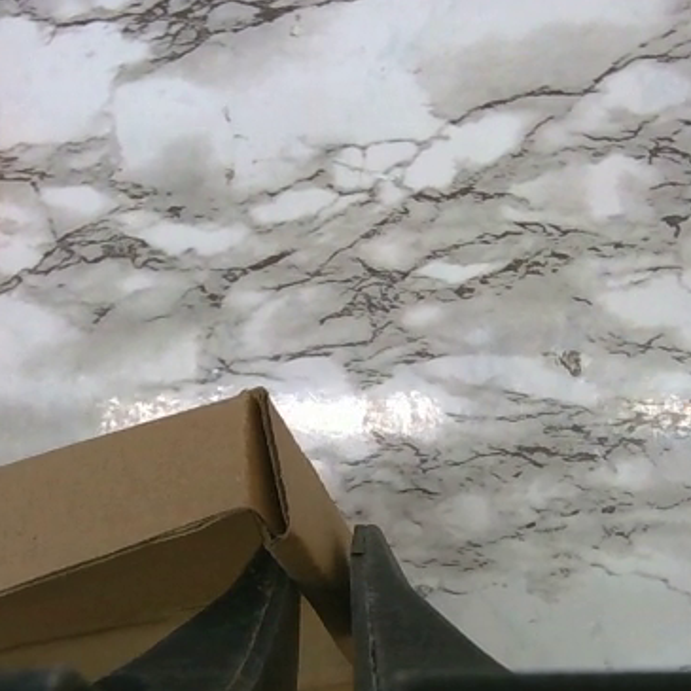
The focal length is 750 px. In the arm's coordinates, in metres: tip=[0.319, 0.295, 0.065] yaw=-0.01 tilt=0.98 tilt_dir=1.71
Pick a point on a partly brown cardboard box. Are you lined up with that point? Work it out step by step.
Partly brown cardboard box: pixel (74, 553)
Spot straight below the gripper: (328, 547)
Offset right in the image: about -0.026 m
Offset up in the image: about 0.001 m
Image right, in the arm's axes = (cos(yaw), sin(yaw)) = (cos(-0.01), sin(-0.01)) = (1.000, -0.010)
Image up, in the arm's axes = (-sin(yaw), cos(yaw)) = (0.010, 1.000)
Move = offset right * image right + offset up * image up = -0.026 * (1.000, -0.010) + 0.001 * (0.010, 1.000) = (-0.026, 0.001) m
Target = tip + move = (0.319, 0.295) + (-0.026, 0.001) = (0.293, 0.296) m
Distance to move = sqrt((-0.026)^2 + 0.001^2) = 0.026 m
Lined up (within 0.02 m)? 0.026 >= 0.02, so no
